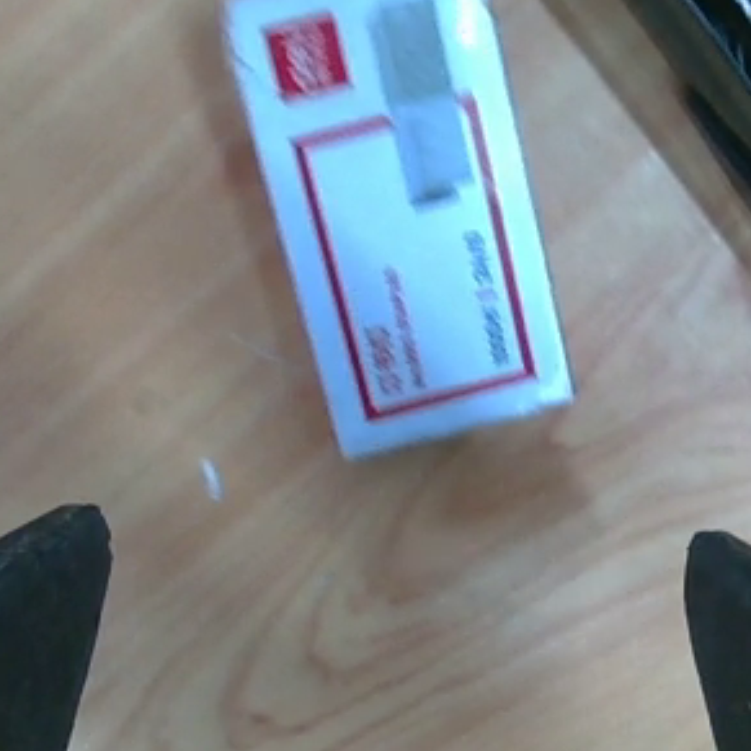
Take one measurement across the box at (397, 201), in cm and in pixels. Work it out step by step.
Real span ≈ 3.7 cm
Opposite edges: (279, 230), (525, 172)
Span in pixels = √((525 - 279)² + (230 - 172)²) = 253 px
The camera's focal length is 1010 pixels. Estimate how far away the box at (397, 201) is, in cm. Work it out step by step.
Depth = focal length × real span / span in pixels = 1010 × 3.7 / 253 = 14.8 cm
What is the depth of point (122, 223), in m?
0.157
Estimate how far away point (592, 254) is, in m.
0.166
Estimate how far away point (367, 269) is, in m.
0.147
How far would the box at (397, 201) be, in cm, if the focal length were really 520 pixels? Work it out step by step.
Depth = focal length × real span / span in pixels = 520 × 3.7 / 253 = 7.6 cm
